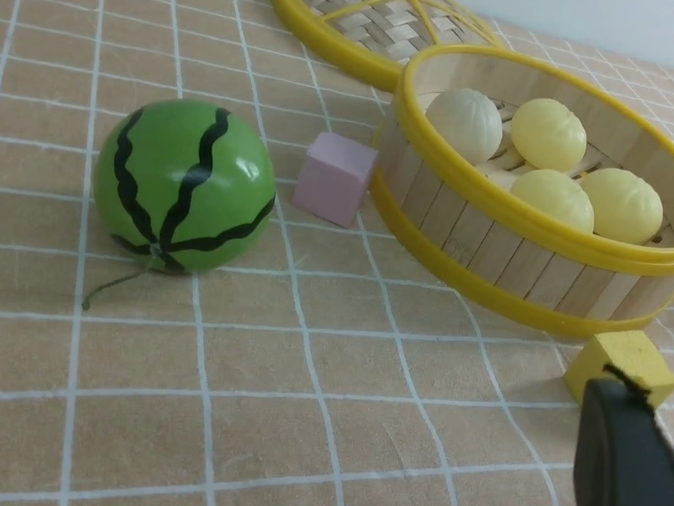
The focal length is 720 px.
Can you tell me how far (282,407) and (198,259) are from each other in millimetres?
72

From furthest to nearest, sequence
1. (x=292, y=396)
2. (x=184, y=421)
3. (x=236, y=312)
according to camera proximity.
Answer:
1. (x=236, y=312)
2. (x=292, y=396)
3. (x=184, y=421)

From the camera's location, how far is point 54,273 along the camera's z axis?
31.5 centimetres

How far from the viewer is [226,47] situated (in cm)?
51.8

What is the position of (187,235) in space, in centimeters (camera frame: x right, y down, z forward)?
(-6.1, -0.7, 30.0)

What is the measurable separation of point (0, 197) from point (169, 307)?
9.3cm

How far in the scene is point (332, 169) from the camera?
38.7 cm

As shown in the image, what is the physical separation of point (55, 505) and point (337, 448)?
10.3 centimetres

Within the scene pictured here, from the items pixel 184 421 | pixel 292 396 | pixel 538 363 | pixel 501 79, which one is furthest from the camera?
pixel 501 79

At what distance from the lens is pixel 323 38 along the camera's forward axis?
0.552 metres

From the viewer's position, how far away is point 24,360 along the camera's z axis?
27.8 centimetres

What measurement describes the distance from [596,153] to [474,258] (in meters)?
0.208

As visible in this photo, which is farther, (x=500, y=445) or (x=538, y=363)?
(x=538, y=363)

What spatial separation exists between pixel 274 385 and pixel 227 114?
119 mm

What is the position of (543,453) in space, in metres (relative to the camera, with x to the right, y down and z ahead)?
(0.095, 0.092, 0.325)

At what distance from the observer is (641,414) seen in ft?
0.323

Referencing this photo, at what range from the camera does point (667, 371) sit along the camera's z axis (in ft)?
1.143

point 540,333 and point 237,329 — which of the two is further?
point 540,333

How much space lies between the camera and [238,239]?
31.3 centimetres

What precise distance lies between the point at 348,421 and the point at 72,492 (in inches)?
4.25

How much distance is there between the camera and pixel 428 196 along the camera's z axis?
1.284 feet

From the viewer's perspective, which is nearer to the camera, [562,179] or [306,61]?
[562,179]

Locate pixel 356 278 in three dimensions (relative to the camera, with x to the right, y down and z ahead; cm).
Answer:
(1.0, 1.4, 37.8)
